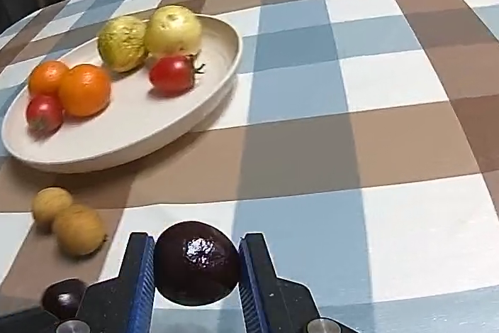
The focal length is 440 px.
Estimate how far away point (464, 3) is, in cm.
31.8
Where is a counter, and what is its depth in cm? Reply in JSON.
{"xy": [423, 149], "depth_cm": 21.2}
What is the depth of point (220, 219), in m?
0.220
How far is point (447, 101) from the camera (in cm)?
23.5
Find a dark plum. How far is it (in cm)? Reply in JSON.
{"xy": [198, 264], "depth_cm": 11.2}
